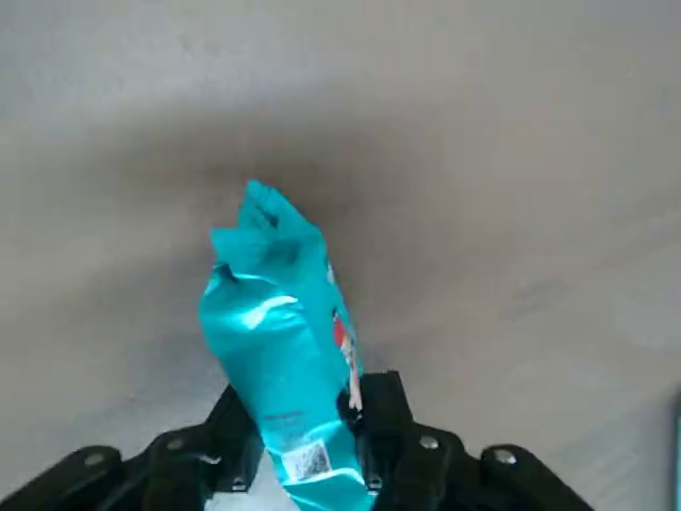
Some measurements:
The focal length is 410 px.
Out of the potato chips seen at (x=285, y=351) and the surface at (x=59, y=159), closest to the camera is the potato chips seen at (x=285, y=351).
Out of the surface at (x=55, y=112) and the surface at (x=658, y=34), closest to the camera is the surface at (x=55, y=112).
Out of the surface at (x=111, y=429) and the surface at (x=644, y=201), closest to the camera is the surface at (x=111, y=429).
The scene depth at the surface at (x=417, y=353) is 199 mm.
As the crow flies, the potato chips seen at (x=285, y=351) to the surface at (x=55, y=112) is 110 mm.
